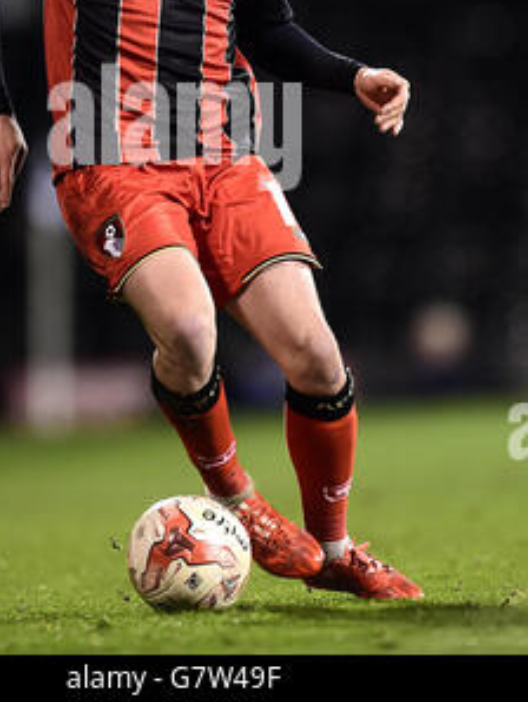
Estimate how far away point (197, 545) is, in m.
9.31
